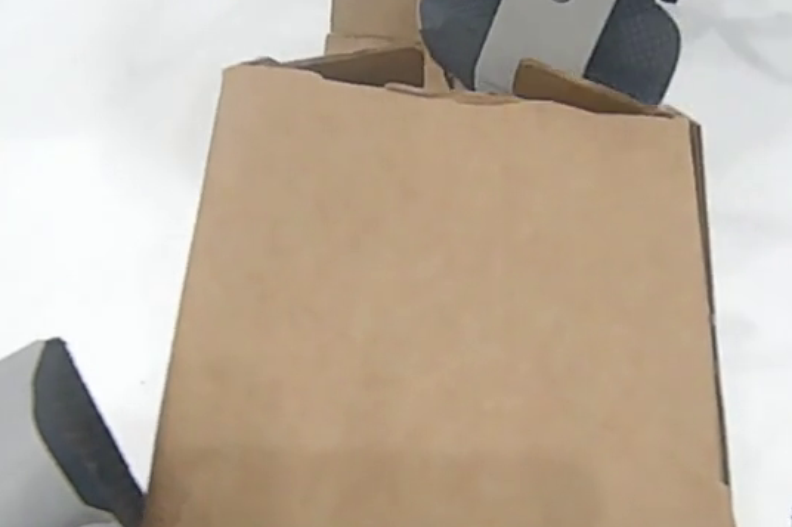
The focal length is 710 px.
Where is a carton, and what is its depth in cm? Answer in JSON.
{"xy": [439, 343], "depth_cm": 9.9}
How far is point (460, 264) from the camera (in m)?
0.104
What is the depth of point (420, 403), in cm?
9.5
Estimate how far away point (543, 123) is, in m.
0.116
